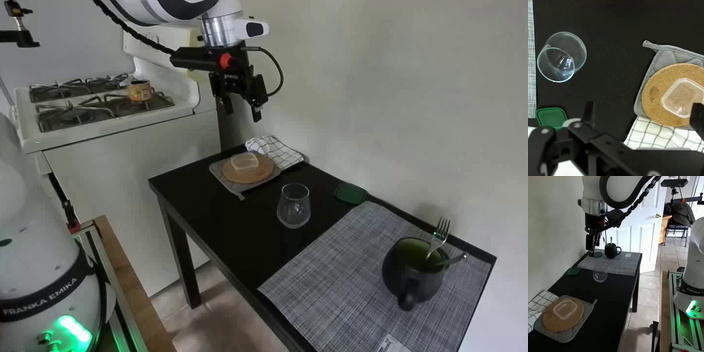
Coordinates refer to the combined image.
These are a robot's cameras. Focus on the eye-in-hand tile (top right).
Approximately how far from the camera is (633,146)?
0.544 m

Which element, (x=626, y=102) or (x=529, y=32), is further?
(x=626, y=102)

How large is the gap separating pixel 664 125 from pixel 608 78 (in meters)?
0.211

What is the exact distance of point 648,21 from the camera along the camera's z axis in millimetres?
389

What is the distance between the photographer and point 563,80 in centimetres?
38.6

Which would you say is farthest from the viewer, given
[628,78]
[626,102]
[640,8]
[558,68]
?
[626,102]

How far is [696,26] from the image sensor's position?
39.3 cm

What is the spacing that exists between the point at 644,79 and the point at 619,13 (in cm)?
16.7

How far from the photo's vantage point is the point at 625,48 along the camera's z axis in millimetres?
421

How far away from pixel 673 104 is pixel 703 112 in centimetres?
33.6

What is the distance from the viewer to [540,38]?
16.26 inches

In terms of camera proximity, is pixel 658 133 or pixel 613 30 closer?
pixel 613 30

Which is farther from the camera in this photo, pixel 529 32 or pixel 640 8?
pixel 529 32

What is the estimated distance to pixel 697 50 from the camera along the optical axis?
419 mm

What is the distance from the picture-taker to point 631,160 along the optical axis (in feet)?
0.254

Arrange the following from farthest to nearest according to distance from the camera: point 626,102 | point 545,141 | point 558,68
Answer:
point 626,102 > point 558,68 > point 545,141

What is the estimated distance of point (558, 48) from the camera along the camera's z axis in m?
0.368

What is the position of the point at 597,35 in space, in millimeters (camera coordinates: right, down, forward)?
(-41, -119, 406)

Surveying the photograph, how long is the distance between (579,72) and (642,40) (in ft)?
0.569

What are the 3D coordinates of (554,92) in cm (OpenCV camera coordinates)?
(-17.0, 1.1, 49.1)

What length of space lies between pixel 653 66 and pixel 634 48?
64 mm

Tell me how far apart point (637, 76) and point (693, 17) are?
6.87 inches

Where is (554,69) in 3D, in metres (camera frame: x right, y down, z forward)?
(-0.139, -0.043, 0.401)
